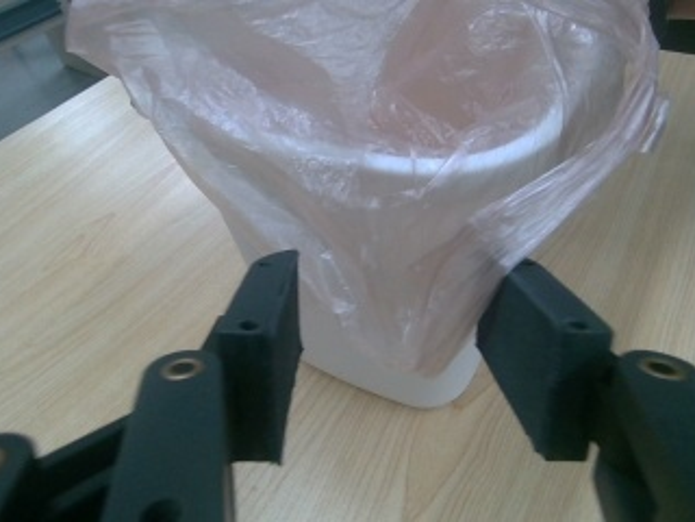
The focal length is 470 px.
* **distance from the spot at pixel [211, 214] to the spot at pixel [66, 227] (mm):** 111
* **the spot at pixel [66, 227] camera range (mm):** 344
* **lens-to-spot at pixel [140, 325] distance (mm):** 279
